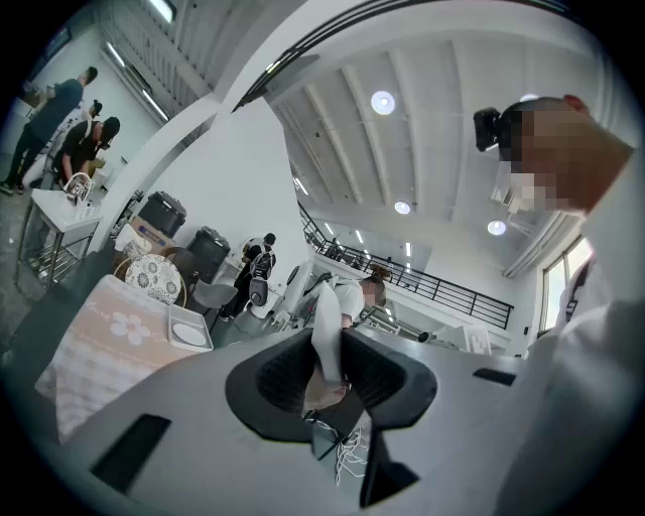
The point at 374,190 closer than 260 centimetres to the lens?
Nope.
